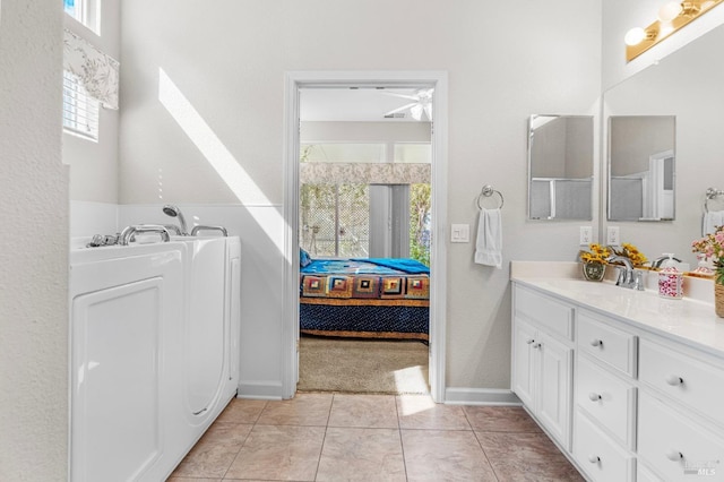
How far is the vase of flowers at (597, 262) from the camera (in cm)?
238.9
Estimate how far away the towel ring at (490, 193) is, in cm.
254.5
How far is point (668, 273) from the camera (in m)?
1.85
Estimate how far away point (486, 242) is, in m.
2.48
